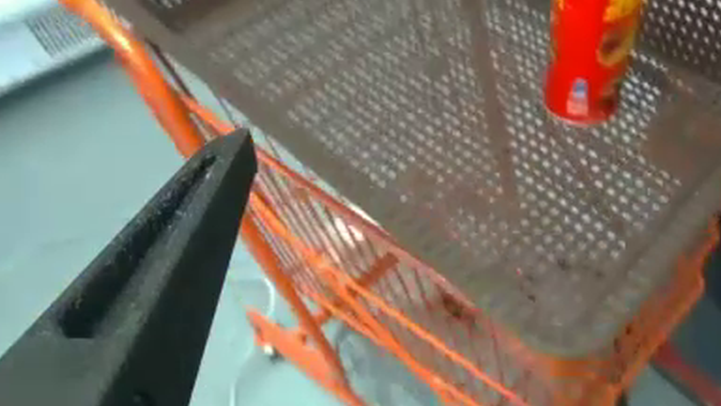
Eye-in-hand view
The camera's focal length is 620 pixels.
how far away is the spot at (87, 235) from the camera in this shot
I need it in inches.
about 58.2in
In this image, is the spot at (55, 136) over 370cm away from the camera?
no
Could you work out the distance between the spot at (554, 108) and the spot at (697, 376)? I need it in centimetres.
about 74.8cm
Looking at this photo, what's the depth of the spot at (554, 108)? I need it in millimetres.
about 514mm
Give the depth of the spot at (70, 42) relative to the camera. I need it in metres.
about 1.731m
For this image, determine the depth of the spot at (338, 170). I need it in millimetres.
about 441mm
